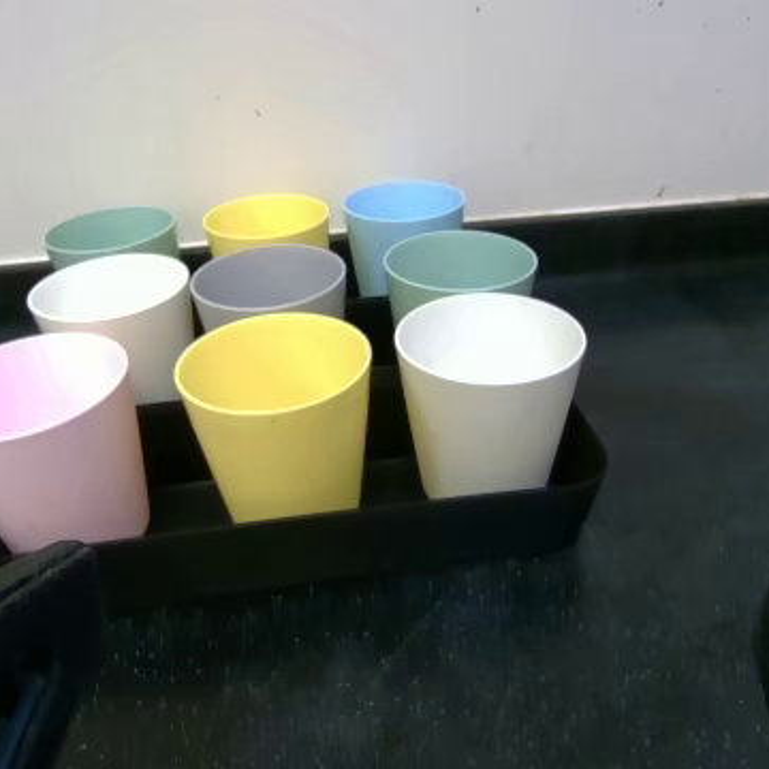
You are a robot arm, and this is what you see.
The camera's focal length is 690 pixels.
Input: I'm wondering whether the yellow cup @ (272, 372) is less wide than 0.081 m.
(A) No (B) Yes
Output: (B)
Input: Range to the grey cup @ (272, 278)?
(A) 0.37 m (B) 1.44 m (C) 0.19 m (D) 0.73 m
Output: (A)
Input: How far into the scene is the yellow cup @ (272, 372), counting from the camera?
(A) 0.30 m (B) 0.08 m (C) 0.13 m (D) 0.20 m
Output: (A)
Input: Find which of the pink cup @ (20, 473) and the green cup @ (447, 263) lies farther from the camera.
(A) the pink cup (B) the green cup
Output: (B)
